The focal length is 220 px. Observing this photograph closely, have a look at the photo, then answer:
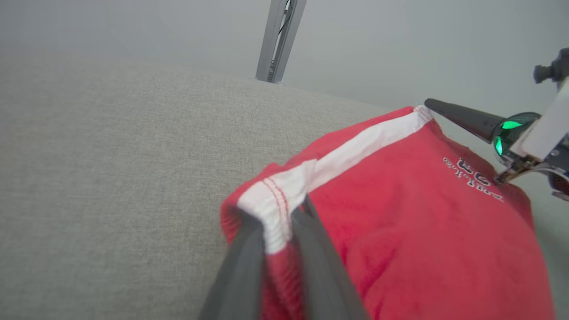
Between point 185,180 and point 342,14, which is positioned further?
point 342,14

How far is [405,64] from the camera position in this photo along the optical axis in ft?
1.902

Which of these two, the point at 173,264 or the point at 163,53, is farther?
the point at 163,53

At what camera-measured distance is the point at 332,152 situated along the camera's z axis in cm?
17.5

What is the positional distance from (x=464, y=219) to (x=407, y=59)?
22.04 inches

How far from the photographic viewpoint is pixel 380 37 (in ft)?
1.709

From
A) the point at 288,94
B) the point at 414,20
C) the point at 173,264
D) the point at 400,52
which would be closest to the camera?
the point at 173,264

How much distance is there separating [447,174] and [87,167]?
0.281 m

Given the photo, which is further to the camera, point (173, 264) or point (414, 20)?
point (414, 20)

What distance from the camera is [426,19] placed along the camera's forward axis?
1.641 feet

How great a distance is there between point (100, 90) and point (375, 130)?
0.244m

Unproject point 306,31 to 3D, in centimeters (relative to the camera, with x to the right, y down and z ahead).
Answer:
(5.0, -32.5, 49.9)

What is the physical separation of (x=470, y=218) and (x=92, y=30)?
0.685 metres

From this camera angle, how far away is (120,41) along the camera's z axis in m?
0.448

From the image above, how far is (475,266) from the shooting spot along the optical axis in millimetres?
135

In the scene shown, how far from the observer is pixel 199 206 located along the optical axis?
0.407ft

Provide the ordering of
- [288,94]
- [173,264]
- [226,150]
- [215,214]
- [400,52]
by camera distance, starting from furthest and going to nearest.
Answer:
[400,52] → [288,94] → [226,150] → [215,214] → [173,264]

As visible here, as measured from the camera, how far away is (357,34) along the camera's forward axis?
51.3cm

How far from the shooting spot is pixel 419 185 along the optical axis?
0.182 m

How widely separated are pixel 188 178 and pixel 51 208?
0.212 feet

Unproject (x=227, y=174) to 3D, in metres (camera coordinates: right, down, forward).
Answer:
(-0.038, 0.002, 0.146)

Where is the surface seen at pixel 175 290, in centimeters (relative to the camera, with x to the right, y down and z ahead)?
(-4.8, 5.2, 9.4)

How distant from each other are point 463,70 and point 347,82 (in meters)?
0.344
